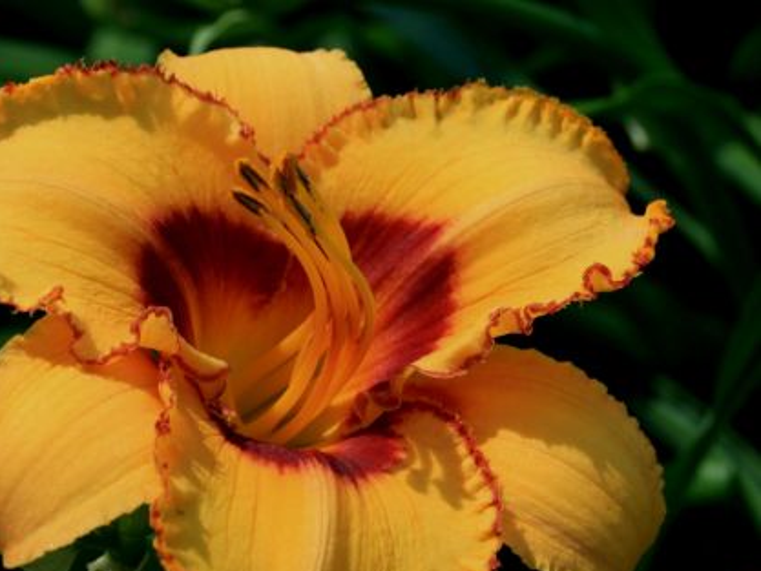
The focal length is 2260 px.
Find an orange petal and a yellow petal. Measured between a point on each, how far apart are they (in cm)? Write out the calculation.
Orange petal: pixel (70, 190), depth ≈ 37.6 cm
Yellow petal: pixel (486, 205), depth ≈ 39.7 cm
Offset across the image ≈ 7.1 cm
Depth offset = 39.7 − 37.6 = 2.1 cm
Distance = √(offset across the image² + depth offset²) = √(7.1² + 2.1²) = 7.4 cm
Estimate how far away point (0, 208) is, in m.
0.371
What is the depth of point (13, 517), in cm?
35.1
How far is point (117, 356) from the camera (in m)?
0.367
